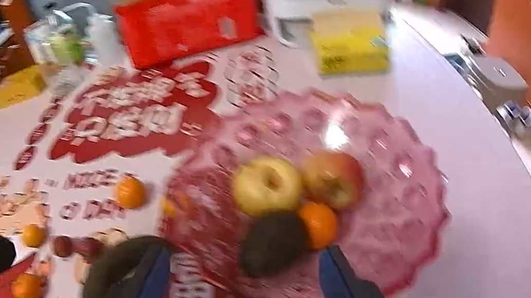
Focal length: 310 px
[INFO] nearest pick (the pink bowl at <408, 185>, the avocado at <272, 242>): the avocado
